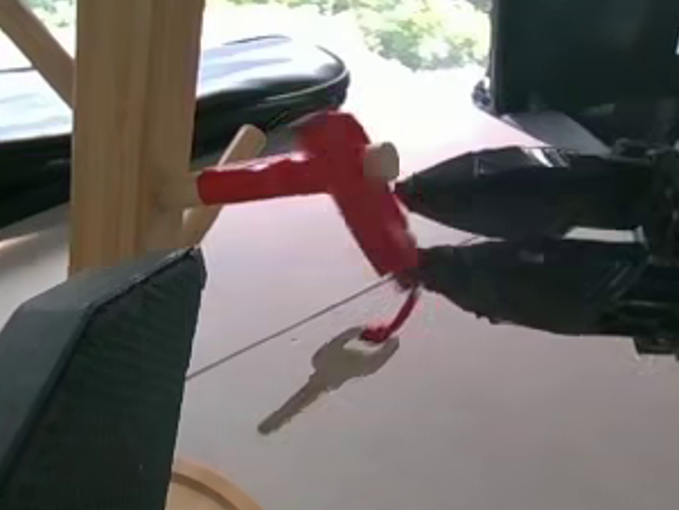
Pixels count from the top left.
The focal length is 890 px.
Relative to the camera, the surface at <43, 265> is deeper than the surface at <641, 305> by 0.253 m.
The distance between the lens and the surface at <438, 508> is 0.381 m.
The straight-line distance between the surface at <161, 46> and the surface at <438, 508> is 0.247 m.
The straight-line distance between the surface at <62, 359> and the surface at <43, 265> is 0.429 m.
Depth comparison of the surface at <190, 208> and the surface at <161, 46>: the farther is the surface at <190, 208>.
